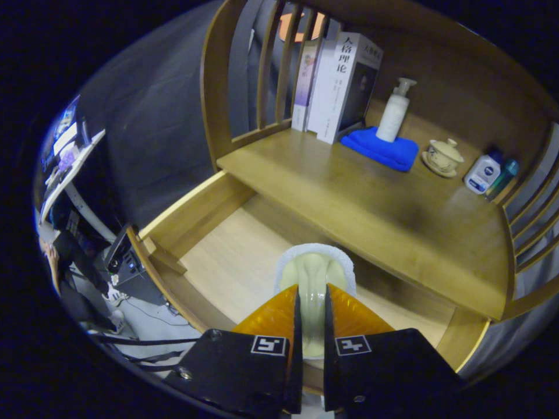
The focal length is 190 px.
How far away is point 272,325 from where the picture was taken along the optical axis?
3.23 inches

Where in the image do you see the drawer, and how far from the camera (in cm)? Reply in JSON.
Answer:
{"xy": [194, 215], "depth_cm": 28.0}

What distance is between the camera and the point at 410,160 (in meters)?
0.265

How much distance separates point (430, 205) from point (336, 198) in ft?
0.500

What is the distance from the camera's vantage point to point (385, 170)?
27.1 cm

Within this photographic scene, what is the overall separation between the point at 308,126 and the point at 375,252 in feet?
0.989

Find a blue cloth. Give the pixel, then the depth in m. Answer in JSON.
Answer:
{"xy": [383, 151], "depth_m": 0.282}

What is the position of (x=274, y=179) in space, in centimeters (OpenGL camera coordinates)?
(-0.7, 4.6, -25.0)

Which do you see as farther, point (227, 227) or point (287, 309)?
point (227, 227)

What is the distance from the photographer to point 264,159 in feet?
0.939

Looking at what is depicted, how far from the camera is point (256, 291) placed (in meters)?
0.256

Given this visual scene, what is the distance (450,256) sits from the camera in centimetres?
15.1

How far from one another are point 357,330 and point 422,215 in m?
0.215

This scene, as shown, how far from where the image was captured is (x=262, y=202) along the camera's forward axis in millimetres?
377

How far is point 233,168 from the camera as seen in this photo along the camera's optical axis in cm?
27.0

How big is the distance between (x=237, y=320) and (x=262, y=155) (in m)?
0.295

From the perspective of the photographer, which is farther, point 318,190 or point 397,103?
point 397,103

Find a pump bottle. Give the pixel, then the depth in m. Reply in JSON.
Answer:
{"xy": [395, 110], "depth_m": 0.274}

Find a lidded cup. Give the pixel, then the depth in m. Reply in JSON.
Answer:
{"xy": [443, 156], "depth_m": 0.239}

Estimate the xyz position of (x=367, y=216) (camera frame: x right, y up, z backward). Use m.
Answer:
(0.102, -0.009, -0.202)

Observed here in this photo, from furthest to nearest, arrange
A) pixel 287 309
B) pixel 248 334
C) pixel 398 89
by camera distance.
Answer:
pixel 398 89 → pixel 287 309 → pixel 248 334
